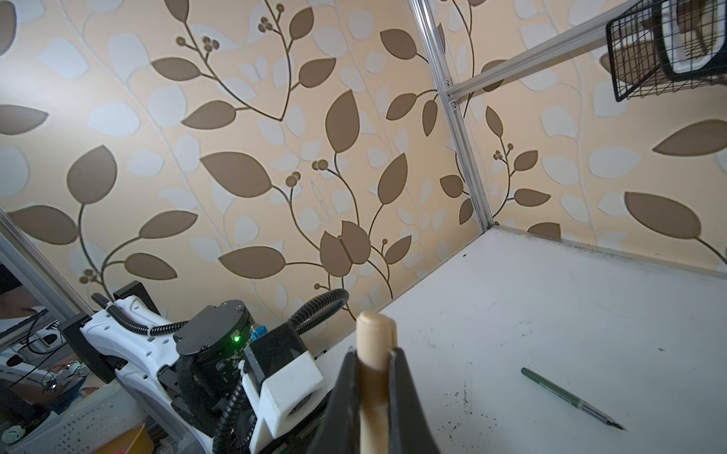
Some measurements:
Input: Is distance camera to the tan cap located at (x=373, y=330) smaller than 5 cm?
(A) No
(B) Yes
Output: (A) No
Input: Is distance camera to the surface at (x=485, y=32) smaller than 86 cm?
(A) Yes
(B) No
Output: (A) Yes
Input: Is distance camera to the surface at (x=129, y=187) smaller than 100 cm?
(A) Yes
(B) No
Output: (A) Yes
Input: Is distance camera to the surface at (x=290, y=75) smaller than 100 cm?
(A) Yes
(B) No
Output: (A) Yes
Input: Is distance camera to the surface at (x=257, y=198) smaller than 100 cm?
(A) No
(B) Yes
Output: (B) Yes
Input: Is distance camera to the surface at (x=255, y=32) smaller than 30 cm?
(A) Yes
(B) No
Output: (B) No
